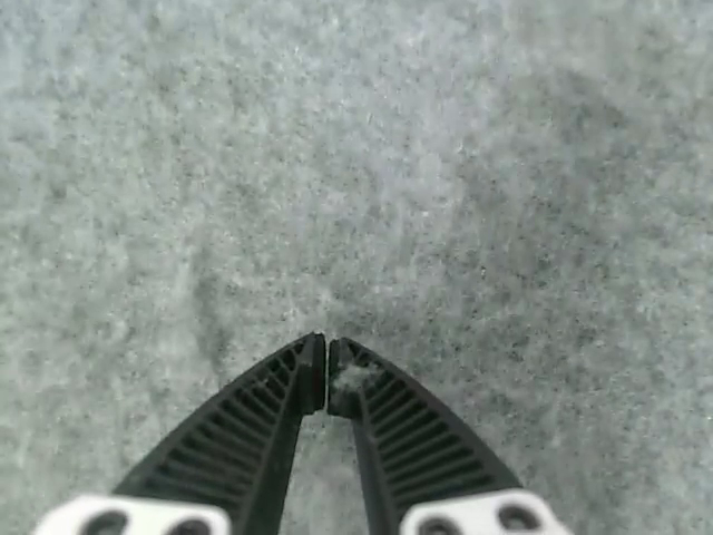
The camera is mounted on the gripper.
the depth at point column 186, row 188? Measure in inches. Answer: 5.6 inches.
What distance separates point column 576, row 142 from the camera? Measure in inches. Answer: Roughly 6.0 inches from the viewpoint.
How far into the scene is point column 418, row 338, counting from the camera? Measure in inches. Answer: It's about 5.6 inches away.
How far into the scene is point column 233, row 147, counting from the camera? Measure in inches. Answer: 5.8 inches, roughly.
